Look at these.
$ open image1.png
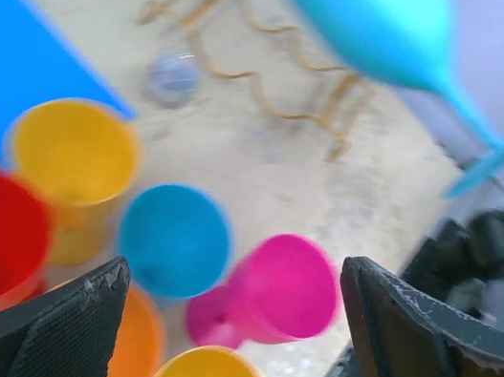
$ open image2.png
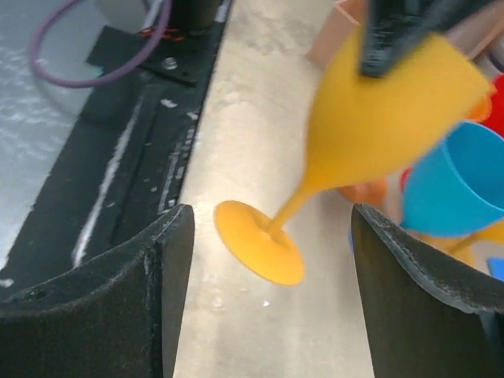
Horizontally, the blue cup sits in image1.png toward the left.
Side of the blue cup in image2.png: right.
